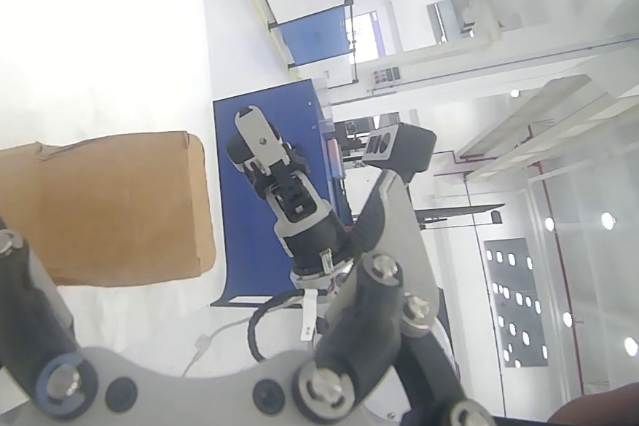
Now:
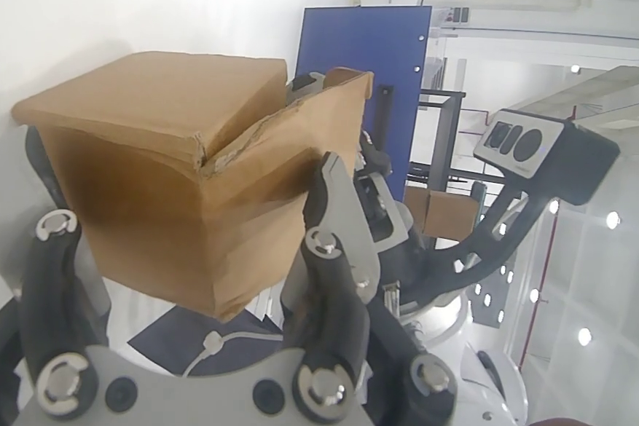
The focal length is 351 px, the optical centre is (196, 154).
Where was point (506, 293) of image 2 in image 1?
[541, 325]
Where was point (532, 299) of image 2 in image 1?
[567, 324]
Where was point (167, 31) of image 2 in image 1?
[71, 137]
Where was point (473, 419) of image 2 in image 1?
hidden
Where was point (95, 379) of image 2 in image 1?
on the gripper
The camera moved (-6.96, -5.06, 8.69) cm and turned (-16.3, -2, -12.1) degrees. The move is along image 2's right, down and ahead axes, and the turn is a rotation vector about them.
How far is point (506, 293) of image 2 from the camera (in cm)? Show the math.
Same point in image 1: (541, 325)
Lens distortion: too large to triangulate
Estimated depth ≈ 504.1 cm
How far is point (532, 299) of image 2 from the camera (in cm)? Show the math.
Same point in image 1: (567, 324)
Lens distortion: too large to triangulate
Estimated depth ≈ 489.5 cm
